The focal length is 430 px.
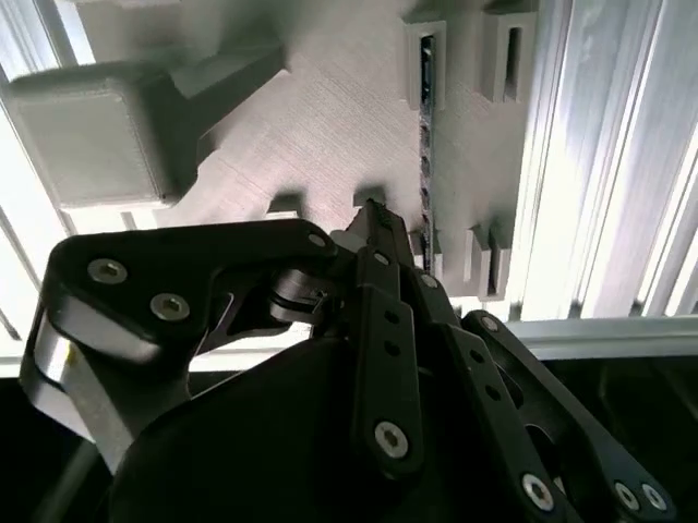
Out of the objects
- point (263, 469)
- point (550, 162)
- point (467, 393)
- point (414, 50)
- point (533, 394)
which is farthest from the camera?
point (550, 162)

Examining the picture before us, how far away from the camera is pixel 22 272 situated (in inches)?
11.18

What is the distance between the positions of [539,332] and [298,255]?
0.239 meters

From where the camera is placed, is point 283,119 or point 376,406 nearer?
point 376,406

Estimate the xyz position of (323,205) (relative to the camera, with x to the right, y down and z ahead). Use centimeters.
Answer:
(-1.4, -2.9, 24.2)

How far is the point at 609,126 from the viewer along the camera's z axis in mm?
220

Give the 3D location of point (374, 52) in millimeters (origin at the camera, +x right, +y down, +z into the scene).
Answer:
(13, -96, 200)

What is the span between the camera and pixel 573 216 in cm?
24.7

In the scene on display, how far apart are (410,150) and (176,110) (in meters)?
0.152

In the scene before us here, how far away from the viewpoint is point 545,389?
105mm

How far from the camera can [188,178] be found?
96 millimetres

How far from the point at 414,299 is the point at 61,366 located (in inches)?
3.31

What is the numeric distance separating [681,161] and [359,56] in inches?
7.08

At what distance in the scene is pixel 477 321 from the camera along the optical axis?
122 millimetres

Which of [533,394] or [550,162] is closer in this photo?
[533,394]

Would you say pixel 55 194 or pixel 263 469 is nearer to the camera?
pixel 263 469

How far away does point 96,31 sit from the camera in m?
0.199

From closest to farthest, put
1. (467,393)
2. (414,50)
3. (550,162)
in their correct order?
(467,393), (414,50), (550,162)

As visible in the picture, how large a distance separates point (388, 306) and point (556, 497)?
48 mm

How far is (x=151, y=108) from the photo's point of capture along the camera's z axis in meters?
0.083

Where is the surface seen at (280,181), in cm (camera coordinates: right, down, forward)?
(-3.6, -4.2, 23.5)

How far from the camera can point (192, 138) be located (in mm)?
99

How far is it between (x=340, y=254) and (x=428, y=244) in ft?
0.359
